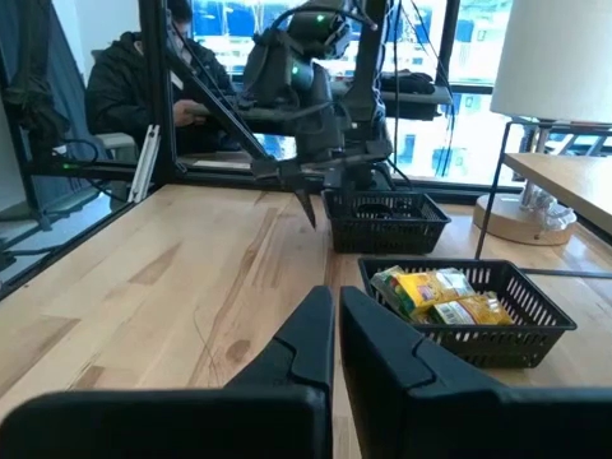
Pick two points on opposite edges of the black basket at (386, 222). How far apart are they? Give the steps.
True size ≈ 14.4 cm
Opposite edges: (331, 221), (447, 224)
Size in pixels = √((447 - 331)² + (224 - 221)²) = 116 px
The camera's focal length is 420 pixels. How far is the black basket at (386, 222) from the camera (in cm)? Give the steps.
Distance = focal length · true size / size in pixels = 420 · 14.4 / 116 = 52.1 cm
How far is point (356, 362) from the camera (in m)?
0.084
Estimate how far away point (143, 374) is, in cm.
32.3
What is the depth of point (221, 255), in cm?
51.4
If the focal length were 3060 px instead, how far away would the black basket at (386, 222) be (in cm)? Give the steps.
Distance = focal length · true size / size in pixels = 3060 · 14.4 / 116 = 379.9 cm
